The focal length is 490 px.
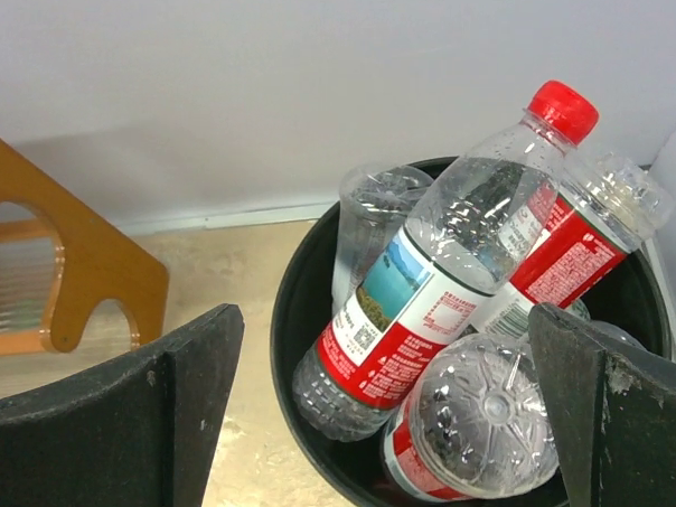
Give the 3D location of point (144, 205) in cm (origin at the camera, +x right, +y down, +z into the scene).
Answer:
(-25.6, -6.4, 67.6)

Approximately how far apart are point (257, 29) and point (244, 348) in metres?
0.356

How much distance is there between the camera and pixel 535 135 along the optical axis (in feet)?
0.703

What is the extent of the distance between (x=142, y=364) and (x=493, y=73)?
0.450 meters

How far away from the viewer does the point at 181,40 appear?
1.413 ft

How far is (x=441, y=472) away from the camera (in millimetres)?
188

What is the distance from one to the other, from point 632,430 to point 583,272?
0.178 meters

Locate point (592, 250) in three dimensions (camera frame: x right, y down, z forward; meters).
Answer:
(0.130, -0.002, 0.235)

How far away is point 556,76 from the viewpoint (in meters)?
0.460

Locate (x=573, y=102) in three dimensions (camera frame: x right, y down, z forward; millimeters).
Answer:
(104, -67, 204)

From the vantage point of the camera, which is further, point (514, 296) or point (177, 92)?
point (177, 92)

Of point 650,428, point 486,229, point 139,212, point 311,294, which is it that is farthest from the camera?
point 139,212

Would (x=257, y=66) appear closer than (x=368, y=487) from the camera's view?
No

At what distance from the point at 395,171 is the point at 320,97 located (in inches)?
8.58

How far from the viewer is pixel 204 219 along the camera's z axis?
2.269 feet

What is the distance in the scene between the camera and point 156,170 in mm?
604

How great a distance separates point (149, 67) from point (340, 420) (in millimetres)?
365

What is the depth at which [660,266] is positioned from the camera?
0.558m

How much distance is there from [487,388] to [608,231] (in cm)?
11.2

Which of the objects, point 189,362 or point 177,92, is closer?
point 189,362

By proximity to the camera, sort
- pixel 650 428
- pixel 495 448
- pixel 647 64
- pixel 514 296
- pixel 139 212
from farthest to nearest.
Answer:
1. pixel 139 212
2. pixel 647 64
3. pixel 514 296
4. pixel 495 448
5. pixel 650 428

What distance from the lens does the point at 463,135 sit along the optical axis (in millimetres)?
543

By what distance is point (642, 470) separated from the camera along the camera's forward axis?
0.078 metres
